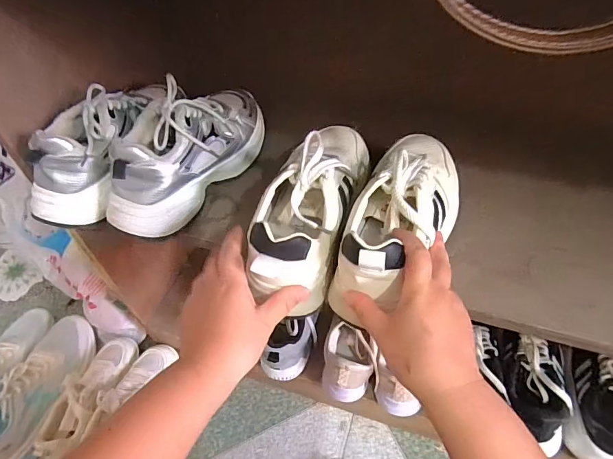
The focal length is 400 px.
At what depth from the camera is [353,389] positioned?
25.96 inches

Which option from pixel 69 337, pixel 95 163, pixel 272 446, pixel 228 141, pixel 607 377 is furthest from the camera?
pixel 69 337

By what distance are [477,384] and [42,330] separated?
3.011 ft

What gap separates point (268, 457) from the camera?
29.01 inches

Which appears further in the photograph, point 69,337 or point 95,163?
point 69,337

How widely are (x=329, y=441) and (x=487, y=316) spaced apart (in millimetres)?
481

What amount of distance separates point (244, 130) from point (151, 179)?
0.151m

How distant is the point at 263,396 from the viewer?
2.626ft

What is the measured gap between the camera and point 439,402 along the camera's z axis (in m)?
0.278

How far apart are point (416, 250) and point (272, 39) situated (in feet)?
1.558

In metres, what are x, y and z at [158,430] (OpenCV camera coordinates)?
(-0.099, 0.135, 0.269)

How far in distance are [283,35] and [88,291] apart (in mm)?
598

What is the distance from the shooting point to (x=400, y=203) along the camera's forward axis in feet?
1.199

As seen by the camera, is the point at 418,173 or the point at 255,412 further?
the point at 255,412

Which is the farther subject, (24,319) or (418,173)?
(24,319)

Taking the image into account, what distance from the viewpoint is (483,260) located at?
43.7 centimetres

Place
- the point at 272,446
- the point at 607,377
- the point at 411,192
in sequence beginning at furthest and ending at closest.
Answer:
1. the point at 272,446
2. the point at 607,377
3. the point at 411,192

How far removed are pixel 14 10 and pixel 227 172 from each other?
0.932 ft

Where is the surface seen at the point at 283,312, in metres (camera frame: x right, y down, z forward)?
(-0.020, 0.073, 0.350)

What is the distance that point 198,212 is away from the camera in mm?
488

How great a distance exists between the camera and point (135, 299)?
0.751 meters

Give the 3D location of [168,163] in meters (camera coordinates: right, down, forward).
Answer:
(-0.147, -0.070, 0.429)

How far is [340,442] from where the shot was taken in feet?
2.440
